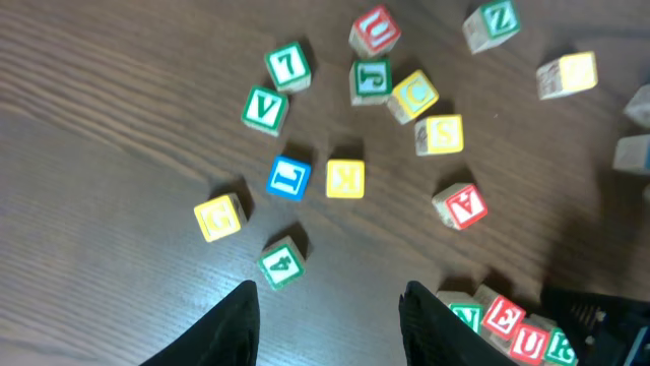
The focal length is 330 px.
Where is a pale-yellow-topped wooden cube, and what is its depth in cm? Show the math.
Position in the image: (219, 212)
Opposite edges: (213, 199), (228, 235)
Apparent size = sqrt((228 - 213)^2 + (235 - 199)^2) = 39 px
True size: about 3.1 cm
Distance = focal length * true size / apparent size = 330 * 3.1 / 39 = 26.2 cm
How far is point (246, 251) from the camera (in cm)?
29.7
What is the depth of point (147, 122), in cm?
28.9
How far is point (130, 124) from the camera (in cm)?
28.8
